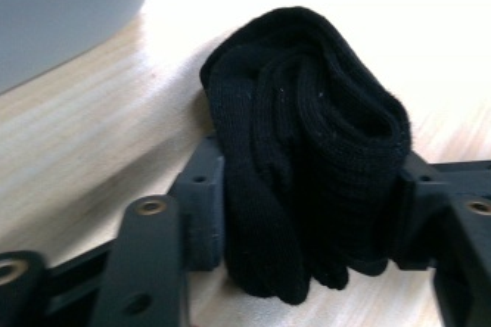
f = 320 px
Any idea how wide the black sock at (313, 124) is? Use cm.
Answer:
4.8 centimeters.
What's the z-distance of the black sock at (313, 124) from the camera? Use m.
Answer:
0.082 meters.
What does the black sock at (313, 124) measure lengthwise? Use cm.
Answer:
8.3 centimeters.
